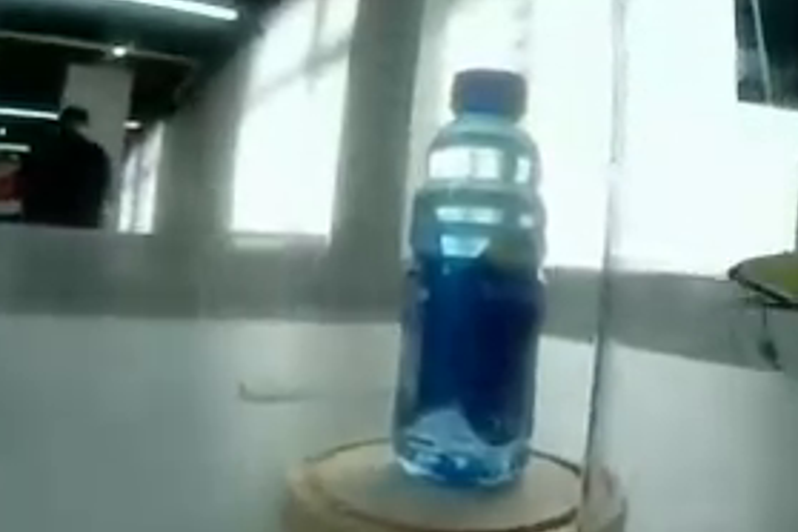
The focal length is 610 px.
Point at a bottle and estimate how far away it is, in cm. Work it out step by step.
Pixel: (479, 213)
Edge pixels: (409, 272), (542, 284)
Apparent size = sqrt((542 - 409)^2 + (284 - 272)^2) = 134 px
True size: about 6.6 cm
Distance from the camera = focal length * true size / apparent size = 610 * 6.6 / 134 = 30.0 cm
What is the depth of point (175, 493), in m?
0.283
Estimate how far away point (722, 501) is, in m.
0.343
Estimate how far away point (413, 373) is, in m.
0.303
